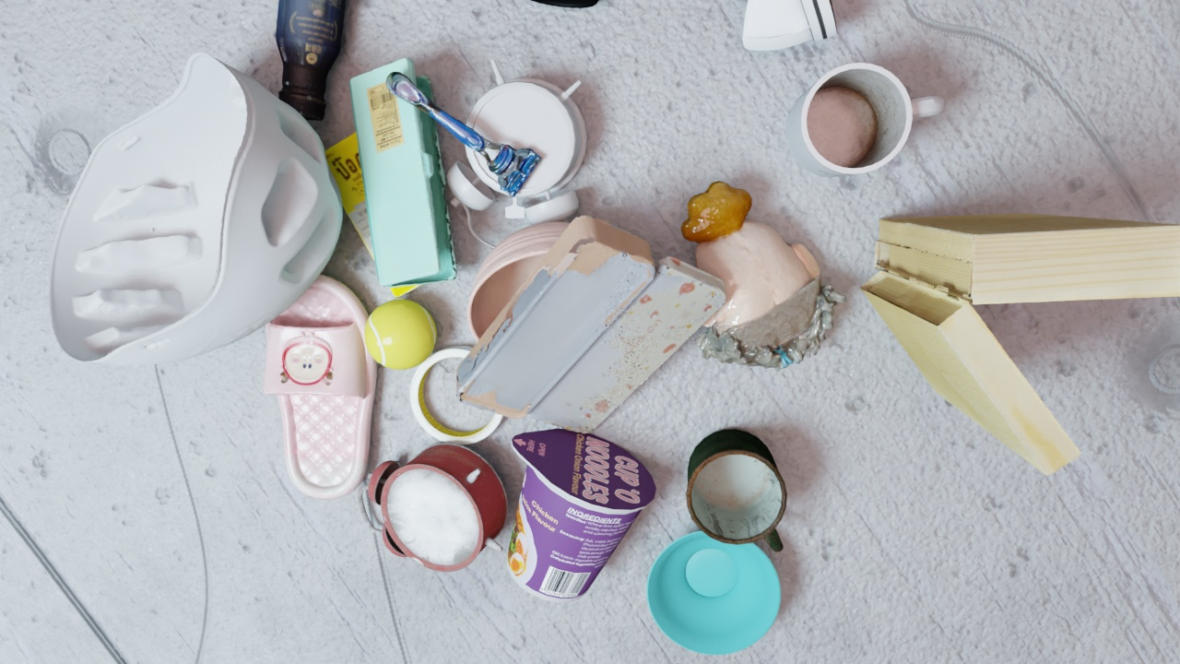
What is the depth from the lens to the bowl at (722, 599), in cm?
79.6
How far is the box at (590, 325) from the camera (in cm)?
71.3
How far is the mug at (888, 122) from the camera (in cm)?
69.1
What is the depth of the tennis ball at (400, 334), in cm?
78.1
